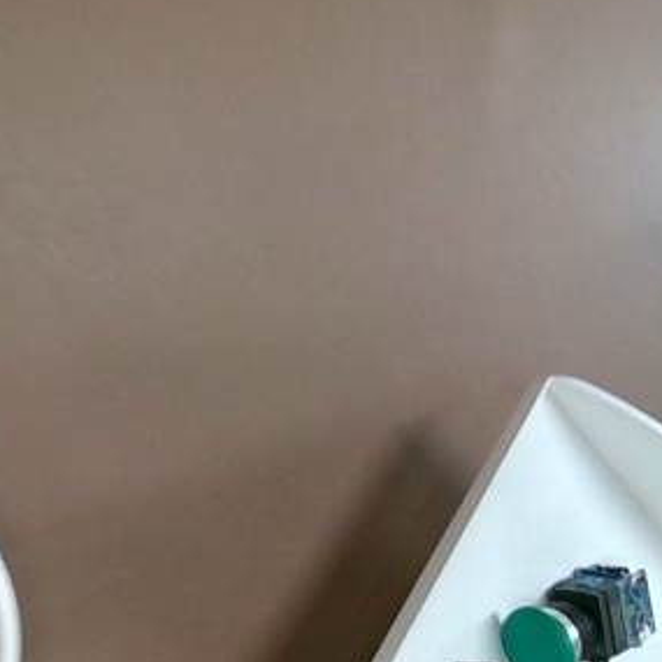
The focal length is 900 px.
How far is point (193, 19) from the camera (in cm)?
44.4
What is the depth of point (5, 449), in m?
0.381
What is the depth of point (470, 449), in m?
0.528
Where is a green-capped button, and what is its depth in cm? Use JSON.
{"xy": [542, 639], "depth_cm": 40.4}
